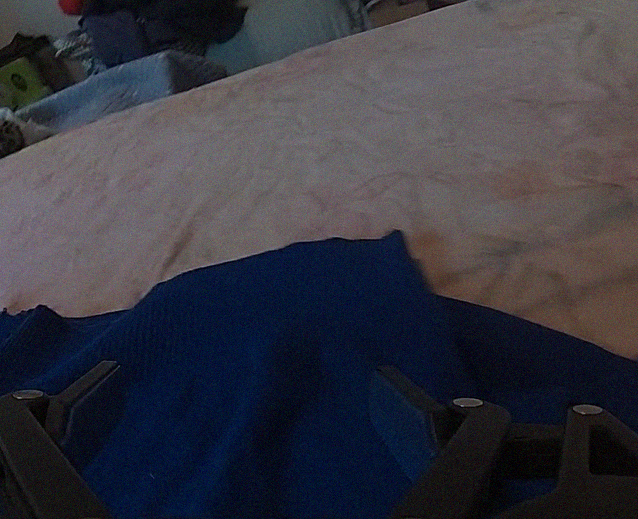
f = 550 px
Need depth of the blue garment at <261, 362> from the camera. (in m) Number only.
0.222
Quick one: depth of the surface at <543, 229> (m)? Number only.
0.246
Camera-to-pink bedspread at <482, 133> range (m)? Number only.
0.335
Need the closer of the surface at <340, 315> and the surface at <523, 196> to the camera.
surface at <340, 315>
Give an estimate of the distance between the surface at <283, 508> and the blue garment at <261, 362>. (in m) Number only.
0.073
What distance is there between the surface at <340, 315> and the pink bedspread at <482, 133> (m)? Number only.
0.175
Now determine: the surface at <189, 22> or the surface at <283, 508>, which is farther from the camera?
surface at <189, 22>
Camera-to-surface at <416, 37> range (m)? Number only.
0.516
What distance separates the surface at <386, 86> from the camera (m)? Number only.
0.444
